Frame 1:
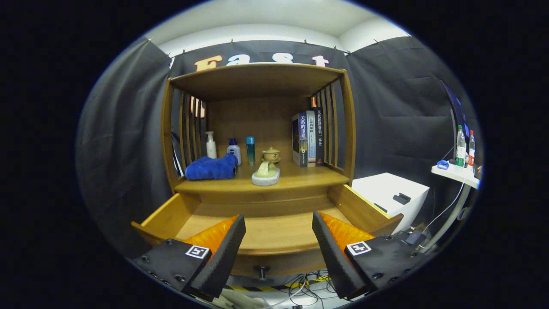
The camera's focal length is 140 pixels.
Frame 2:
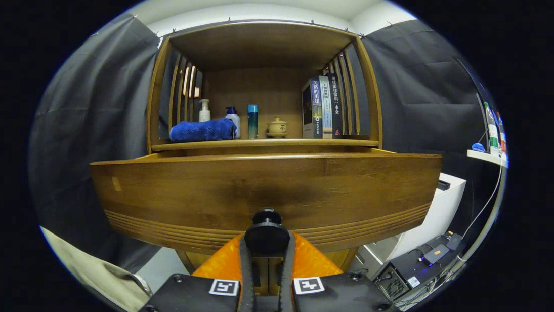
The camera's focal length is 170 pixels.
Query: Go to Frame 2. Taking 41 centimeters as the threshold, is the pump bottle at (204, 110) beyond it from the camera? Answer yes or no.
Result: yes
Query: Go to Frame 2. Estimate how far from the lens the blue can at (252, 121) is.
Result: Roughly 61.1 centimeters.
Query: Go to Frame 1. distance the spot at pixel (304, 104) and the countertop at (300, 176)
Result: My estimate is 46.9 centimeters.
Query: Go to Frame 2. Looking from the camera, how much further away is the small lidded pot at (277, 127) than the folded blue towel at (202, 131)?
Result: My estimate is 21.9 centimeters.
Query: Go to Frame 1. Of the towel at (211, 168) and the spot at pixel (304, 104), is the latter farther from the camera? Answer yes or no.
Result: yes
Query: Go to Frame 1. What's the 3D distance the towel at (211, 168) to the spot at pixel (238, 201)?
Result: I get 17.0 centimeters.
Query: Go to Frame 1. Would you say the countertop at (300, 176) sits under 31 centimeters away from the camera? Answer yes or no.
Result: no
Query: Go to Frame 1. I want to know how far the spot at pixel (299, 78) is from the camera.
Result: Maybe 41.3 centimeters.
